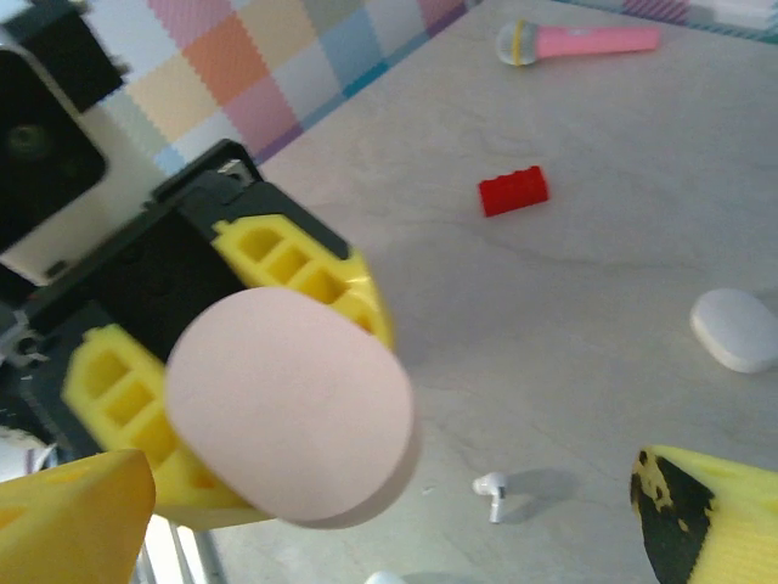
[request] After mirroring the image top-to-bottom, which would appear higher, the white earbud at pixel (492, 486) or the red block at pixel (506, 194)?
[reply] The white earbud.
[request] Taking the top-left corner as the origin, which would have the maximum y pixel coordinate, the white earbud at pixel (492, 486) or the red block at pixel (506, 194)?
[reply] The white earbud.
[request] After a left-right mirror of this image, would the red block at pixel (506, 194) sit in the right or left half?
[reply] Left.
